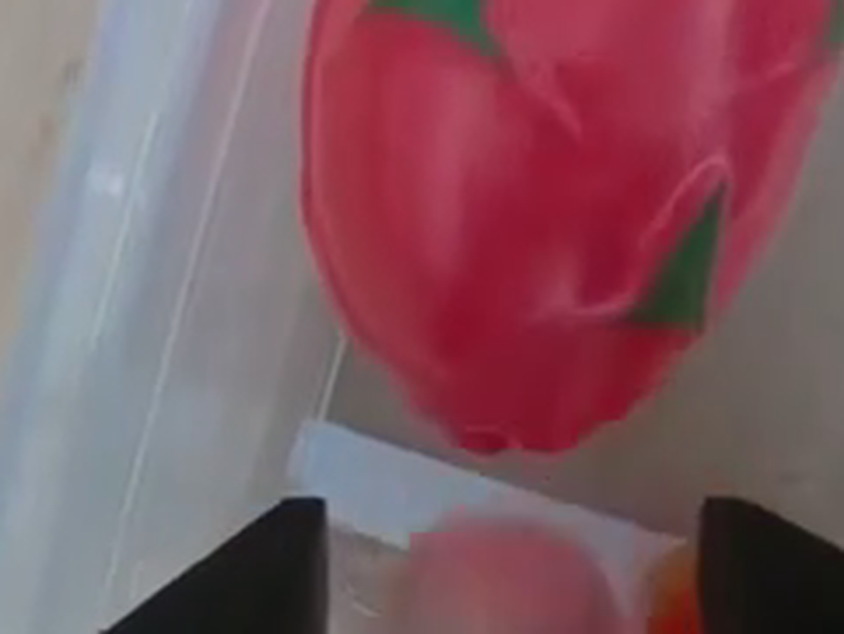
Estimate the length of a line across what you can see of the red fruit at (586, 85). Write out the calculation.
Real span ≈ 4.4 cm
Edges: (306, 85), (828, 85)
Apparent span = 828 − 306 = 522 px
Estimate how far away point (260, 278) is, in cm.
13.7
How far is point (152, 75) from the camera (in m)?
0.134
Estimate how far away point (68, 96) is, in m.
0.135
